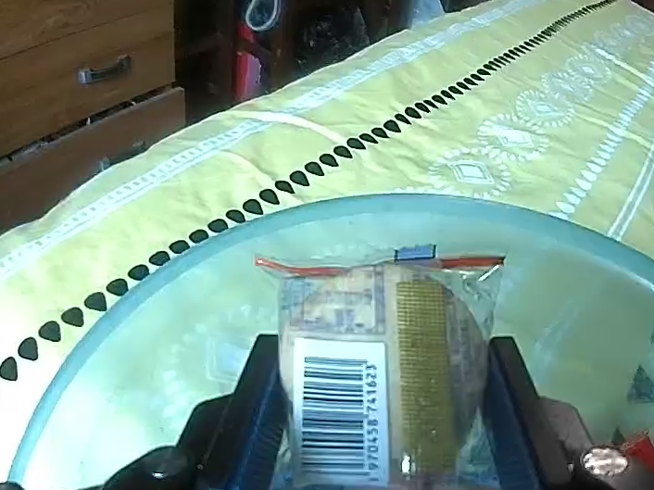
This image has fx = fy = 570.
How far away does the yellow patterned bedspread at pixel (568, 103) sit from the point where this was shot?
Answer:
66.0 centimeters
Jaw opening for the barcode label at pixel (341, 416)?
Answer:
1.7 centimeters
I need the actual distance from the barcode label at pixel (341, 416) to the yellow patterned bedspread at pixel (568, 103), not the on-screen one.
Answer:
63.6 centimeters
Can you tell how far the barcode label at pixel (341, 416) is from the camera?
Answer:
9.9 centimeters
